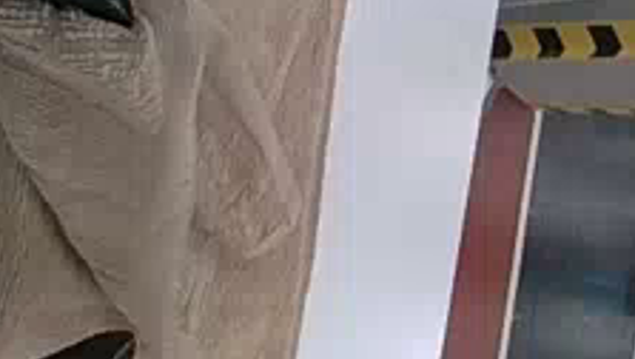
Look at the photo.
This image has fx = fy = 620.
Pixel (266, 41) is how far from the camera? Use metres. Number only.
0.280
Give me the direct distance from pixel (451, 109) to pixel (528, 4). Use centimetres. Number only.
184.1
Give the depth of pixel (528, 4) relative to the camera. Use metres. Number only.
2.093
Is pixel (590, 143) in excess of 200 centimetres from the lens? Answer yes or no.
Yes
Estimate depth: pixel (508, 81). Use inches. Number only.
98.4
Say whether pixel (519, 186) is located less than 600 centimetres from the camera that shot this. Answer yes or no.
Yes
